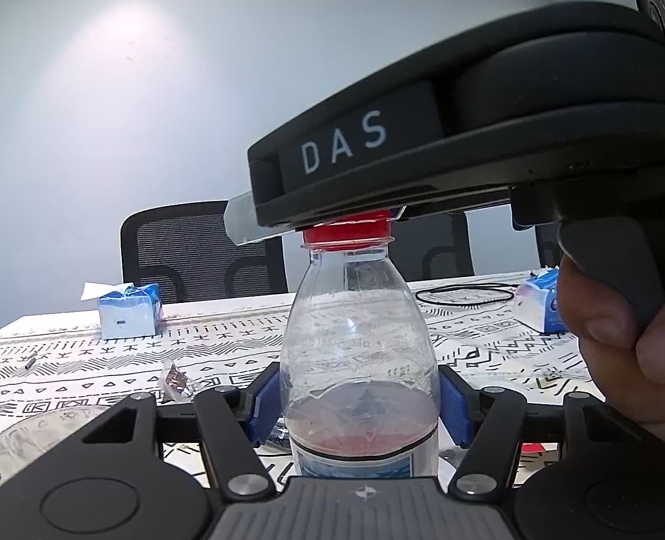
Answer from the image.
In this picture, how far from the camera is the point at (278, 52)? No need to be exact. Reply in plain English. That's 152 centimeters.
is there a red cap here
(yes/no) Yes
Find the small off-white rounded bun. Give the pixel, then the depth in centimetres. I can't find the small off-white rounded bun in this picture.
